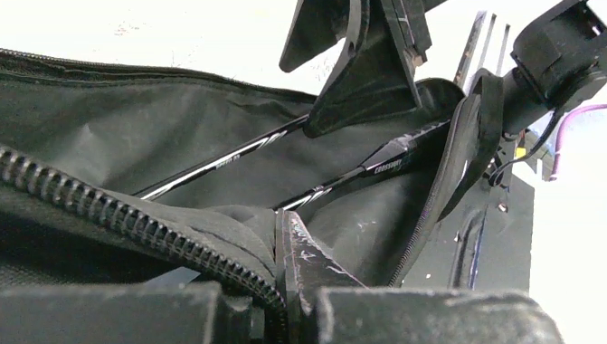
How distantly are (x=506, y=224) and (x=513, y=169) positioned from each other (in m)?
0.09

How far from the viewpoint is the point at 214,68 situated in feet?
1.17

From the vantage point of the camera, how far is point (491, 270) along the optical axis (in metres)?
0.36

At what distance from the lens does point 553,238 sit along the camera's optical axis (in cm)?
42.1

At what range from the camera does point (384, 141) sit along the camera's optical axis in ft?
1.24

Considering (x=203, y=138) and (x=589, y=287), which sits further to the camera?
(x=589, y=287)

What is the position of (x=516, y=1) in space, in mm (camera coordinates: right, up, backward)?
(364, 291, -675)

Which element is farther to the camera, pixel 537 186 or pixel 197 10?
pixel 537 186

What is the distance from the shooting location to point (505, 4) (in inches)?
26.94

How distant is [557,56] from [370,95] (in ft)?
0.77

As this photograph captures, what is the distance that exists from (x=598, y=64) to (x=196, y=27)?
37.7cm

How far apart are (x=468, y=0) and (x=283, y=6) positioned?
1.332 feet

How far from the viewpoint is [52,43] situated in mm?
298

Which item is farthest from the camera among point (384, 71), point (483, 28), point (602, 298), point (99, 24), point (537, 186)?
point (483, 28)

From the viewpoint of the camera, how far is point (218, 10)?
40.3 centimetres

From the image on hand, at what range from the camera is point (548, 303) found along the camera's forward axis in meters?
0.36

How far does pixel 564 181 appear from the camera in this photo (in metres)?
0.49

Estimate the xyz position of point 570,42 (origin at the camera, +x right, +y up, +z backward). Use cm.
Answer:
(24.6, 12.0, -36.7)

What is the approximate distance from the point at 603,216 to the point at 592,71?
8.39 inches

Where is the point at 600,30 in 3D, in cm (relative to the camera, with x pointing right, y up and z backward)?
(26.6, 12.7, -35.8)

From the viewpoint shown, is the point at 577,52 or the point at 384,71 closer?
the point at 384,71

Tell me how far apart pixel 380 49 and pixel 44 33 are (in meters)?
0.27

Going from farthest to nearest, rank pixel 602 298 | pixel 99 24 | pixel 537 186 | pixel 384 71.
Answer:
1. pixel 537 186
2. pixel 602 298
3. pixel 99 24
4. pixel 384 71
